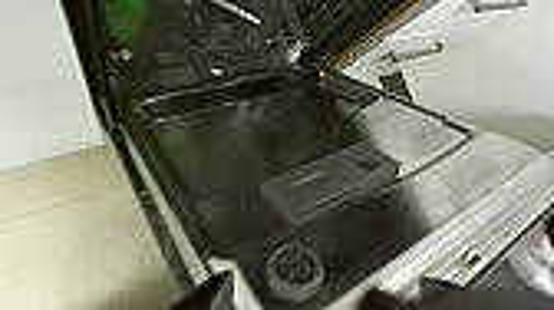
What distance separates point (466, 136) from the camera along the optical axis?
460 mm

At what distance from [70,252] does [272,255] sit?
0.69 metres

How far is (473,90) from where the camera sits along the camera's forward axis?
1.04m

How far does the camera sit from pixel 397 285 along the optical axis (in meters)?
0.28

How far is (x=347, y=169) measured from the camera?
16.87 inches

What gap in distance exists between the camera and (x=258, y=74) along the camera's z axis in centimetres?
85.4

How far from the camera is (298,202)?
1.180 feet

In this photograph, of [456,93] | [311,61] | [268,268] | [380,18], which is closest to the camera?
[268,268]

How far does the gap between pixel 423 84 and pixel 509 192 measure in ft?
3.11

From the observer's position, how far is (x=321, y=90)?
2.526ft

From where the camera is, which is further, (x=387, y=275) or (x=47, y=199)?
(x=47, y=199)

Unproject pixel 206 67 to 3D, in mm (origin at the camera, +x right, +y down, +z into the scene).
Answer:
(-191, -236, 807)

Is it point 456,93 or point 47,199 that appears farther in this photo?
point 456,93

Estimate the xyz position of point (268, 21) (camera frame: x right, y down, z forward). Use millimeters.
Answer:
(-20, -334, 746)

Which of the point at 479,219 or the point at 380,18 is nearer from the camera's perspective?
the point at 479,219

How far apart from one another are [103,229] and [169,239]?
51.6cm

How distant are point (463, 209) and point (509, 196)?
0.08 meters

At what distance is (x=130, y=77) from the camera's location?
2.288 feet

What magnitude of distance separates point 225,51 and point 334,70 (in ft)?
1.00

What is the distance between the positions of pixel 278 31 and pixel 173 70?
1.024ft

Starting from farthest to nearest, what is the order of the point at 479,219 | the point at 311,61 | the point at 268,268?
the point at 311,61, the point at 479,219, the point at 268,268

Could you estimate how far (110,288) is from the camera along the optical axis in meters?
0.76

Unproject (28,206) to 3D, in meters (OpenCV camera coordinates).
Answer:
(-0.600, 0.123, 0.719)
